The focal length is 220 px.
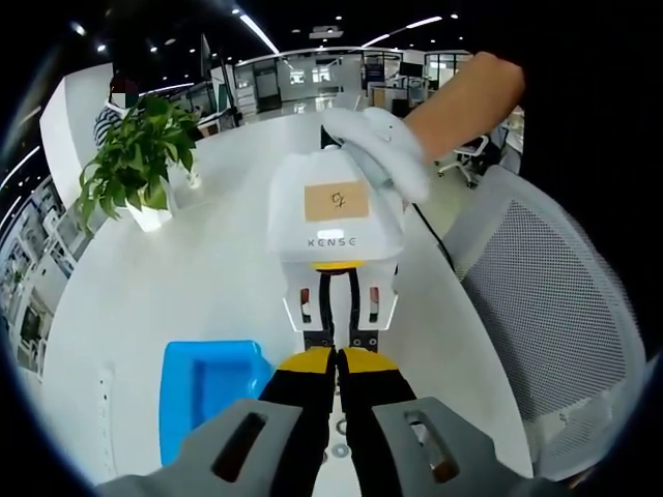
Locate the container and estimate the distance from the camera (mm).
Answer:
(207, 395), 179 mm

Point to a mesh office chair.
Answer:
[550, 342]

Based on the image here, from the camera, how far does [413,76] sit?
3680 millimetres

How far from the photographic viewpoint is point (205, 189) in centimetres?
56.0

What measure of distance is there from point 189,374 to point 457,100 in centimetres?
41.5

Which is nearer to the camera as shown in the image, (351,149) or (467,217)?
(351,149)

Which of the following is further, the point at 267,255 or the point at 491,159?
the point at 491,159

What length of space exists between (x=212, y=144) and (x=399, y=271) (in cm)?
129.1

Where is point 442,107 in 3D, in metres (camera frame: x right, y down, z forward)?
(0.101, -0.135, 0.158)

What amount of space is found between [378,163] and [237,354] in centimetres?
21.5

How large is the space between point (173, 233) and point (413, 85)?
19.611ft

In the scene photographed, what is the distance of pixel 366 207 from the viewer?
0.275 feet

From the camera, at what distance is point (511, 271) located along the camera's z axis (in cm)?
21.9

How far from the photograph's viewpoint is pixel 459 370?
0.620 feet

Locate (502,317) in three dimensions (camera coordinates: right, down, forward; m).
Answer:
(0.224, 0.092, 0.223)

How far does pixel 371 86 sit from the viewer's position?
177.72 inches

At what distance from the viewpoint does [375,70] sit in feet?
13.91

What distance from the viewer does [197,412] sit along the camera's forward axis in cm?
16.0

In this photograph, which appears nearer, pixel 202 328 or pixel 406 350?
pixel 406 350
